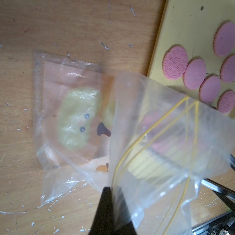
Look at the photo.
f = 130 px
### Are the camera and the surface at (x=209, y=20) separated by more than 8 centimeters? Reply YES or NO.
YES.

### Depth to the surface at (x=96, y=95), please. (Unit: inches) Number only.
6.9

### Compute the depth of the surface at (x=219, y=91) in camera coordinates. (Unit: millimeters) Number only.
262

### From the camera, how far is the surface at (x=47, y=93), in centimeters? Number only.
15.2

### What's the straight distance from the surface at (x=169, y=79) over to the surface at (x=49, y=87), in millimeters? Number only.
173

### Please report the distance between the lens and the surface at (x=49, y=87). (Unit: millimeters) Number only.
151

